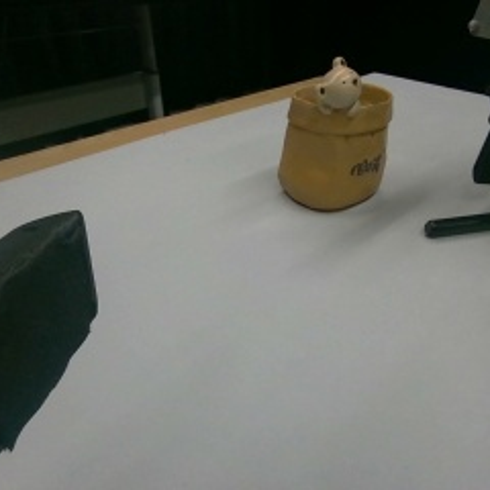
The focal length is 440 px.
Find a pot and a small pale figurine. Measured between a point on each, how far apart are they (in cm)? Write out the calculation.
Pot: at (335, 154), depth: about 31.4 cm
Small pale figurine: at (337, 84), depth: about 28.3 cm
Gap across the image: about 3.8 cm
Depth gap = 31.4 - 28.3 = 3.1 cm
Distance = sqrt(gap across the image^2 + depth gap^2) = sqrt(3.8^2 + 3.1^2) = 4.9 cm
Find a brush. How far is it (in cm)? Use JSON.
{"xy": [474, 221], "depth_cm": 31.3}
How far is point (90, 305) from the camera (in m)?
0.086
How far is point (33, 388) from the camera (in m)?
0.070
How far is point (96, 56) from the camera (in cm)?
187.3
